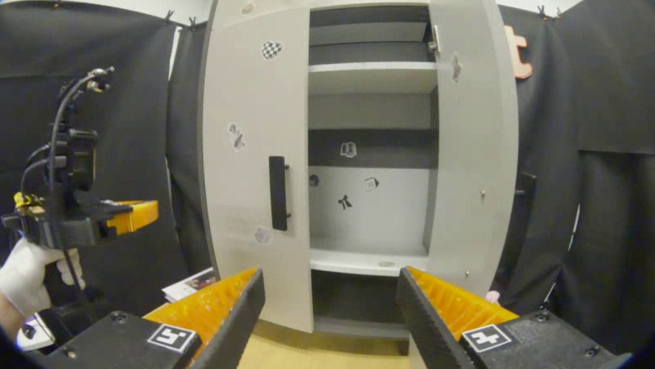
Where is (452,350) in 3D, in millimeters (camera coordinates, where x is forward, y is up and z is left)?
(67, -67, -43)

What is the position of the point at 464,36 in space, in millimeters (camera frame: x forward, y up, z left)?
(221, 186, -154)

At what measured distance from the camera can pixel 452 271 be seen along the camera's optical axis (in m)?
0.29

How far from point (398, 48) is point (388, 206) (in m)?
0.52

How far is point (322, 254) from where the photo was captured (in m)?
0.62

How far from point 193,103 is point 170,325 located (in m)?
1.15

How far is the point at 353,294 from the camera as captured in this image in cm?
69.0

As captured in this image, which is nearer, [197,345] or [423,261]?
[197,345]

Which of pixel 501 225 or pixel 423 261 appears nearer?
pixel 501 225

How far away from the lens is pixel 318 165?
802 mm

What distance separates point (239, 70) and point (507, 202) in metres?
0.52

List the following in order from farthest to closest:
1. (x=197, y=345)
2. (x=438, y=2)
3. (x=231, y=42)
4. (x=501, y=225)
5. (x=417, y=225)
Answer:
(x=417, y=225), (x=231, y=42), (x=438, y=2), (x=501, y=225), (x=197, y=345)

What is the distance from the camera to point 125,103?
0.81 metres

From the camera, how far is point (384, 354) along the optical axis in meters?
0.61

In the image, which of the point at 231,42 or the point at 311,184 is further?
the point at 311,184

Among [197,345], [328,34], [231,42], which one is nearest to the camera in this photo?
[197,345]

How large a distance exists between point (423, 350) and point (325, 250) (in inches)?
22.68

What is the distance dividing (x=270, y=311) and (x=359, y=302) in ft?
0.80

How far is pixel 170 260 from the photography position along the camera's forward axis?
3.467 feet

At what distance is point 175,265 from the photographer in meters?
1.08

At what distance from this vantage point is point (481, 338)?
0.214ft

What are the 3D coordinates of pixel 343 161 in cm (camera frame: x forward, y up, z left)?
(78.0, 7.9, -4.9)

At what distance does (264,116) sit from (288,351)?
0.71 m
